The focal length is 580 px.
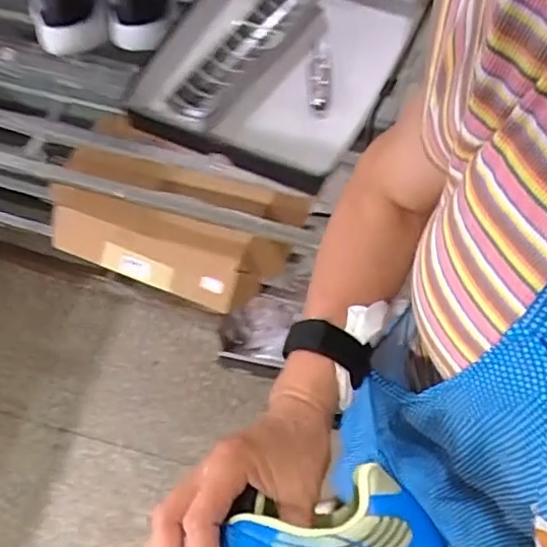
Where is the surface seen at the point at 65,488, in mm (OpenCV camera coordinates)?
(-440, 455, 1225)

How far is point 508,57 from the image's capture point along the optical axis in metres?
0.24

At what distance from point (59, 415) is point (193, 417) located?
0.31 meters

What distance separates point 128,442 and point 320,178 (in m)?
0.93

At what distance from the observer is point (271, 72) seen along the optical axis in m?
0.64

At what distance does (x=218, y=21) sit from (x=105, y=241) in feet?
1.61

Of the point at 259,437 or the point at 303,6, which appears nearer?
the point at 259,437

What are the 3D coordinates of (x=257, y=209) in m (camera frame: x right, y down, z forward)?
(-0.030, -0.119, 1.076)

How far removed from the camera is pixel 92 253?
107.0cm

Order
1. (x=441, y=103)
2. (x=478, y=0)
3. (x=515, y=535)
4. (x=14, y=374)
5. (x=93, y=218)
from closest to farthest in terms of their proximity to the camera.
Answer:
(x=478, y=0) → (x=441, y=103) → (x=515, y=535) → (x=93, y=218) → (x=14, y=374)

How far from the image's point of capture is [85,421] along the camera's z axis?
1.30m

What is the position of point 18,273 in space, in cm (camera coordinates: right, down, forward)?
(-62.5, 0.0, 140.6)

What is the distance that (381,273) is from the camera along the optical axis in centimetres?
39.5

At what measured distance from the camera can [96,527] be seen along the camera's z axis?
46.96 inches

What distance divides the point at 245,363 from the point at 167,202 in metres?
0.41

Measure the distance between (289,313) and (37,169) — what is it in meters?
0.53

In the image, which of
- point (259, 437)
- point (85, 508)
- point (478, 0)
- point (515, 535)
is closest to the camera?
point (478, 0)

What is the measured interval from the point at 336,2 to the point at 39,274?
1.02m

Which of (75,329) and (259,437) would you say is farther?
(75,329)

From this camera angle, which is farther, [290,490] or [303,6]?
[303,6]

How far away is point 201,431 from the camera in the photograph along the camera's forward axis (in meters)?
1.28

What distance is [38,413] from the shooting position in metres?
1.31

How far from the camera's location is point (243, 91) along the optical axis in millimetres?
630
